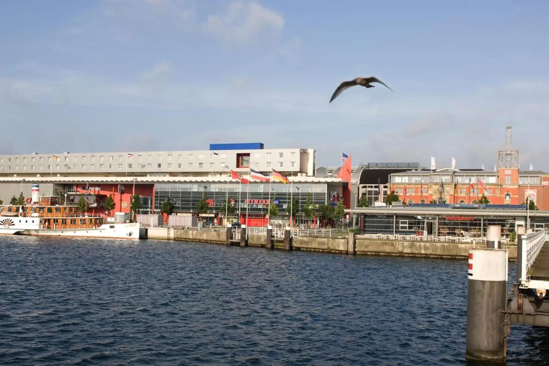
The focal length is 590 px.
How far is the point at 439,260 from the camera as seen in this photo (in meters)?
69.6

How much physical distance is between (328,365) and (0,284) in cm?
2737

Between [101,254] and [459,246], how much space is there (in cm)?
4230

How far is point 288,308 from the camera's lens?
3493 centimetres

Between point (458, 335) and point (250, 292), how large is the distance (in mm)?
15854

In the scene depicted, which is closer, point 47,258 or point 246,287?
point 246,287

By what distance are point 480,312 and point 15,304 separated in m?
25.4

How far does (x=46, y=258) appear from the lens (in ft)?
198

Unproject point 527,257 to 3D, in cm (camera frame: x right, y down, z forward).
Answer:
(1023, 301, 2420)

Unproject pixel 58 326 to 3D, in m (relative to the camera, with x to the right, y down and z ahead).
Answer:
(-10.48, 6.98, 27.97)

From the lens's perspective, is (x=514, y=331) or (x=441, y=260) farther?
(x=441, y=260)

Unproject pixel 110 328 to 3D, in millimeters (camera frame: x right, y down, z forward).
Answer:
(-7946, 7029, 27956)

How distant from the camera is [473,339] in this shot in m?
21.9

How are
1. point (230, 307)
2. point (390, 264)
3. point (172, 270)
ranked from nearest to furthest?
1. point (230, 307)
2. point (172, 270)
3. point (390, 264)

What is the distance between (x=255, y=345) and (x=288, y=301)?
1194cm

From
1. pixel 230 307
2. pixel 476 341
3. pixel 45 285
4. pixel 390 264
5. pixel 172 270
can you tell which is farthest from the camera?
pixel 390 264

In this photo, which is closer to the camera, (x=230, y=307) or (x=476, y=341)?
(x=476, y=341)

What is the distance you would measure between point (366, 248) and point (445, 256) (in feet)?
32.0

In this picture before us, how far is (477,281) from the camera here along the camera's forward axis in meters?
21.8

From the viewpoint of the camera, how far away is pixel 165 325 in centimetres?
2888

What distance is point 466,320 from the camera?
1248 inches

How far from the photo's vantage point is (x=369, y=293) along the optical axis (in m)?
41.6

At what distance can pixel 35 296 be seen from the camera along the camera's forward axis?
1413 inches
